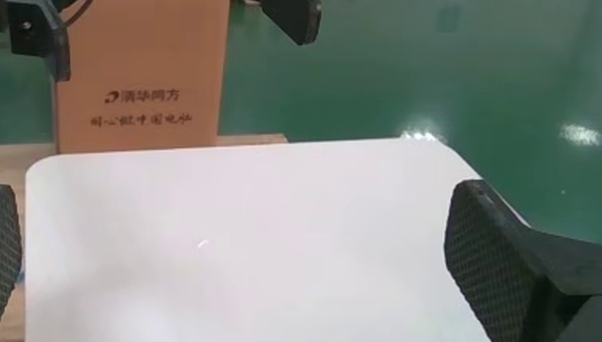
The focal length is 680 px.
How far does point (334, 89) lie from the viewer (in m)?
2.969

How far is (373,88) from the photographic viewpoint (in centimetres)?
301.2

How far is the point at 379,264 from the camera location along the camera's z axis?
2.501 ft

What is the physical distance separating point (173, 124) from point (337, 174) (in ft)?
2.986

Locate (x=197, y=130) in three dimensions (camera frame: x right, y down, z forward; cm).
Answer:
(-27.5, -10.6, 176.8)

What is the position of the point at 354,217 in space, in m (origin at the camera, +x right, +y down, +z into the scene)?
(0.060, 0.056, 0.830)

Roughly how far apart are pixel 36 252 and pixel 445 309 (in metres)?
0.433

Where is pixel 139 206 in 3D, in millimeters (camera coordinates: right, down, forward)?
(-195, 43, 801)

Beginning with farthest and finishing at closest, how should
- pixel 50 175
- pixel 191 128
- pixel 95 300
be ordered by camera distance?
pixel 191 128 > pixel 50 175 > pixel 95 300

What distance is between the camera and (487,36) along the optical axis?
3.564 metres

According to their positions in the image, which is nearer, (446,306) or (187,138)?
(446,306)

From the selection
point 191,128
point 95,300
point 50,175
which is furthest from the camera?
point 191,128

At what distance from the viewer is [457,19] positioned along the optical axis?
3.758 metres

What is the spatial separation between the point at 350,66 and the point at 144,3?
179.3 centimetres

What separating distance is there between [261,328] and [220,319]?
40mm

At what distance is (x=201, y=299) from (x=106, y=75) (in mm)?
1011

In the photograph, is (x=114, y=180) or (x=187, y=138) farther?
(x=187, y=138)

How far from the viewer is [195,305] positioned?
677 mm

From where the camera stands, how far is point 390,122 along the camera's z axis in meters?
2.763

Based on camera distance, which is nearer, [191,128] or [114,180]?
[114,180]

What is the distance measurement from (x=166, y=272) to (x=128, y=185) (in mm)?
169

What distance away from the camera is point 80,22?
4.753 feet

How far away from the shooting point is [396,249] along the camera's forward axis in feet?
2.592
